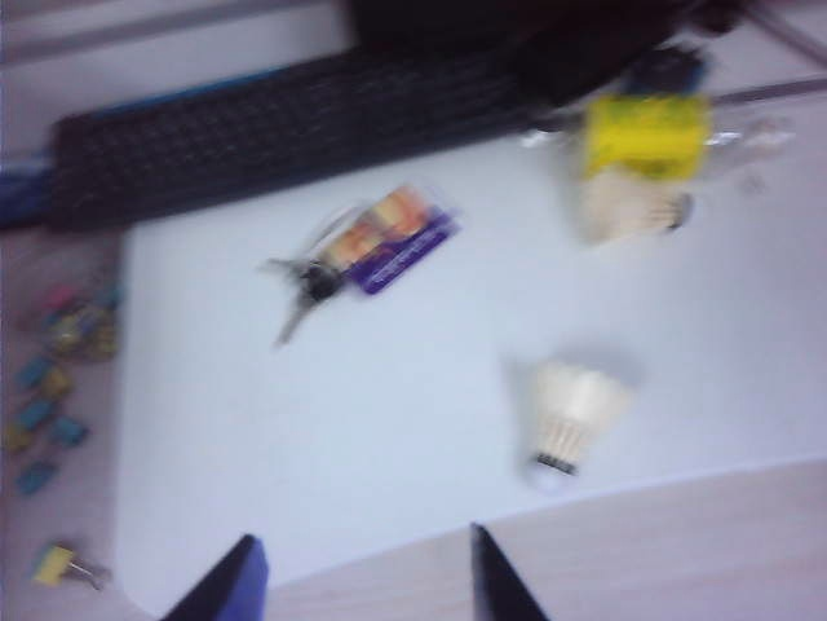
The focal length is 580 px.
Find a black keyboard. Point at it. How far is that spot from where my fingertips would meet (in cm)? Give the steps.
Where the fingertips would meet: pixel (367, 547), depth ≈ 9.5 cm
Black keyboard: pixel (190, 149), depth ≈ 54.5 cm
Ahead = object depth - fingertip depth = 54.5 - 9.5 = 45.0 cm
Right of the fingertips ≈ -20.7 cm
Down from the fingertips ≈ -18.8 cm
Distance = sqrt(ahead^2 + right^2 + down^2) = sqrt(45.0^2 + (-20.7)^2 + (-18.8)^2) = 53.0 cm
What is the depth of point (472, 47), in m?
0.562
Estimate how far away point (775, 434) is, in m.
0.403
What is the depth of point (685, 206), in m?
0.492
